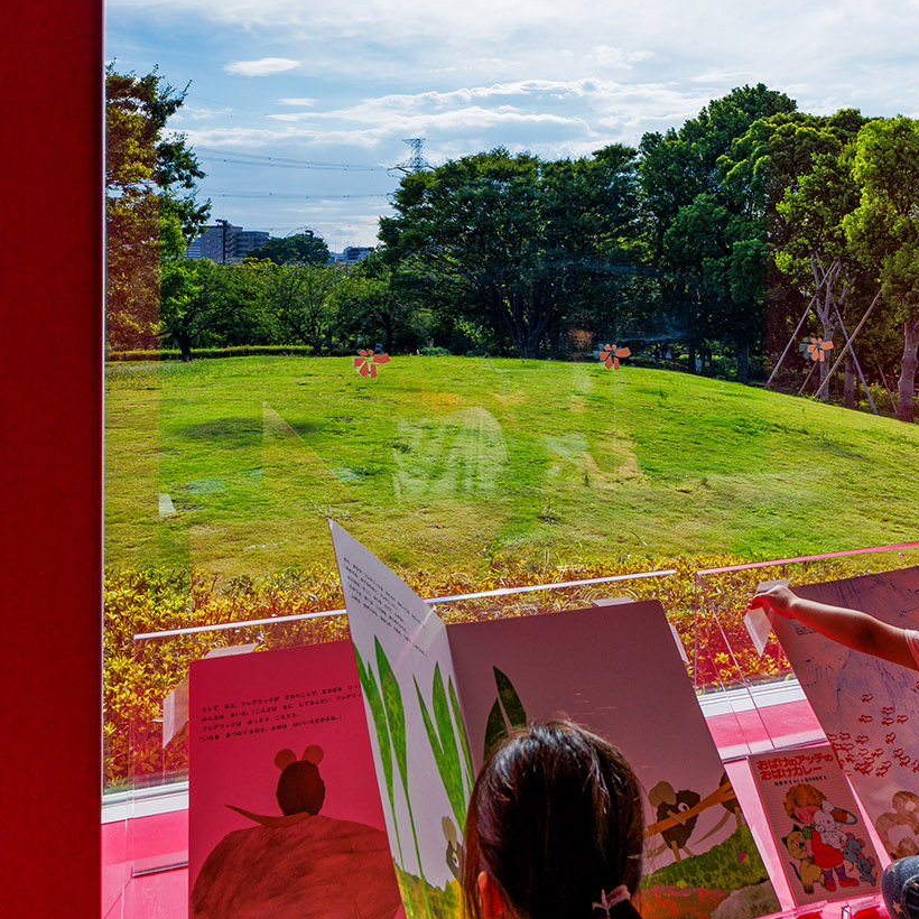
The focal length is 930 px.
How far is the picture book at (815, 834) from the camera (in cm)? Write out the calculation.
Edges: (793, 748), (842, 898)
Actual size: about 34.2 cm
Size in the image = sqrt((842 - 793)^2 + (898 - 748)^2) = 158 px
Depth = focal length * actual size / size in the image = 930 * 34.2 / 158 = 201.3 cm
